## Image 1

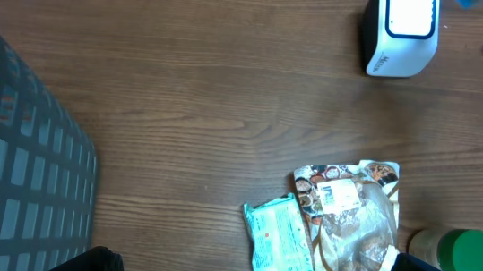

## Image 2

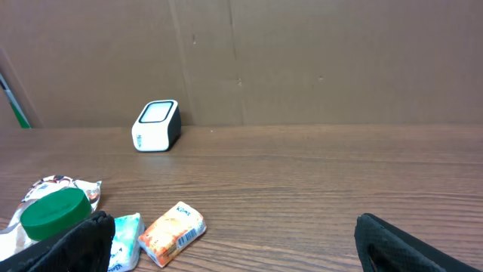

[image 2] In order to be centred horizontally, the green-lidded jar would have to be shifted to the right.
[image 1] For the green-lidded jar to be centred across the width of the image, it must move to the left.
